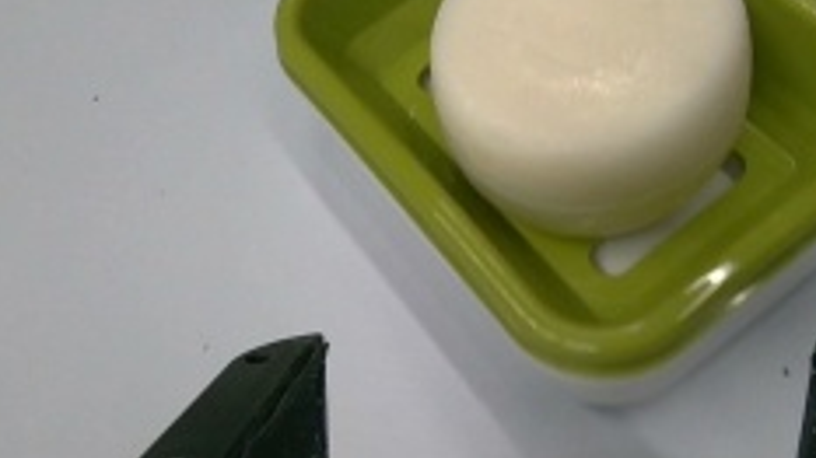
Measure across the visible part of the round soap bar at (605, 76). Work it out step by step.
Actual size ≈ 6.2 cm
Edge pixels: (432, 76), (751, 76)
Size in the image = 751 - 432 = 319 px
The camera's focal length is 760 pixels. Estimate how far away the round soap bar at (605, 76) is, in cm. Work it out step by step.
Distance from the camera = focal length · actual size / size in the image = 760 · 6.2 / 319 = 14.8 cm
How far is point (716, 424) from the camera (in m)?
0.16
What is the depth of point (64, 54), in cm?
24.5
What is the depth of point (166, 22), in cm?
24.0
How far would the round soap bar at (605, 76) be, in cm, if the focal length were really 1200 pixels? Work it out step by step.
Distance from the camera = focal length · actual size / size in the image = 1200 · 6.2 / 319 = 23.3 cm
